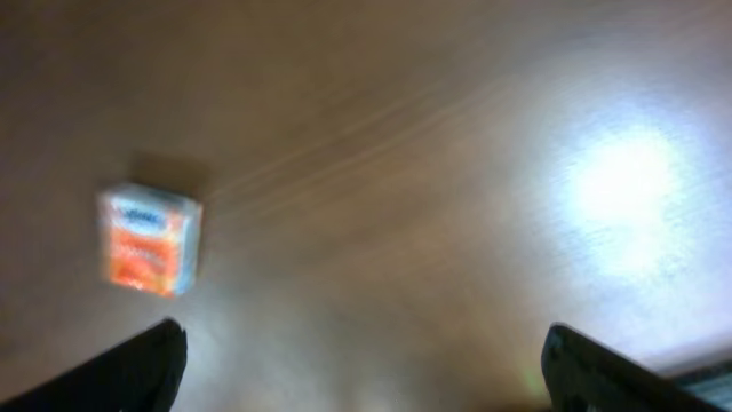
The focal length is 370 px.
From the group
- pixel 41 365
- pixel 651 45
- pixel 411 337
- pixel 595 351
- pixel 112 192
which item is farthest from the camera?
pixel 41 365

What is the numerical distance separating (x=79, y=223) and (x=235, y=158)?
0.138m

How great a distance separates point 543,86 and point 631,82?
2.16 inches

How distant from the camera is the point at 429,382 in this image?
1.154 ft

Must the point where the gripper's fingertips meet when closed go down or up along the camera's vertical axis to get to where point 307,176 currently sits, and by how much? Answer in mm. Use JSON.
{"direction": "up", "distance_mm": 54}

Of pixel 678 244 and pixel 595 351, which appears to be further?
pixel 678 244

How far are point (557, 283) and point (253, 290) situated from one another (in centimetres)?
24.8

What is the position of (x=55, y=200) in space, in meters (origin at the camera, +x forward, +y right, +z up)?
(0.270, -0.226, 0.003)

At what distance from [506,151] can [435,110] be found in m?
0.057

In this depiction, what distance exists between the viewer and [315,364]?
34.2 cm

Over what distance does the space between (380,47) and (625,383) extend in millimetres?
205

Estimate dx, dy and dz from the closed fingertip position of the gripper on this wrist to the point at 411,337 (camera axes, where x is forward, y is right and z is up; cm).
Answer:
(23.1, 4.3, -8.1)

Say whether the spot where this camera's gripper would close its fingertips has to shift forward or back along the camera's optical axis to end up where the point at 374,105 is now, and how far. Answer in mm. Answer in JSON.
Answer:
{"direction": "forward", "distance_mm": 143}

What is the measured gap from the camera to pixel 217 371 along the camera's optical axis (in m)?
0.348

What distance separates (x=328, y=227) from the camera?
0.277 m

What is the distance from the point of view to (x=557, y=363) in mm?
88

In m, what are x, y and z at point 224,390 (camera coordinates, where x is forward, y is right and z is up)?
(0.359, -0.135, -0.181)

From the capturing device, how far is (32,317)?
32.1 centimetres

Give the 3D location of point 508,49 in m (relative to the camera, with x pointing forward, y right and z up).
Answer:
(0.222, 0.088, 0.093)

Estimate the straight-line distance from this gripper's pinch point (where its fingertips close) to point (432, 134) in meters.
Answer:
0.177

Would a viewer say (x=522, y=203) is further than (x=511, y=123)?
Yes

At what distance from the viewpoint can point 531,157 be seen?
0.827ft

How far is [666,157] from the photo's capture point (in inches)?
9.87

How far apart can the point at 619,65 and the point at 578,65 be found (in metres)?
0.025

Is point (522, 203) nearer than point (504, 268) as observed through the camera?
Yes

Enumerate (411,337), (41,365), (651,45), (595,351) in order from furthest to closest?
1. (41,365)
2. (411,337)
3. (651,45)
4. (595,351)

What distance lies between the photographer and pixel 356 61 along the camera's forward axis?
226mm
